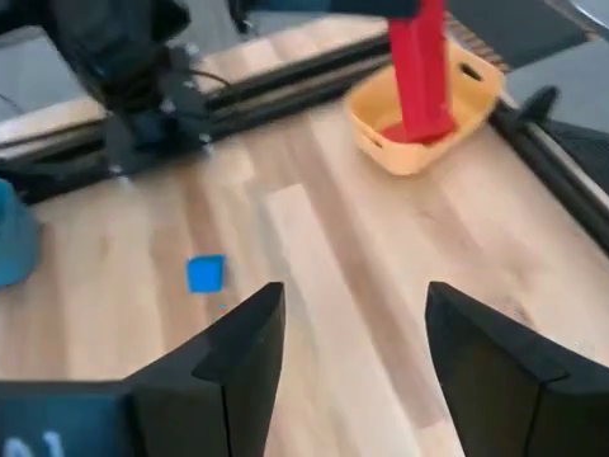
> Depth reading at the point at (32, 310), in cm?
41 cm.
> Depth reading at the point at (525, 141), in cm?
42 cm.
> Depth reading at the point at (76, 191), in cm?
50 cm.
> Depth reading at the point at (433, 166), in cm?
44 cm.
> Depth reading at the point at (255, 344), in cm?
7 cm.
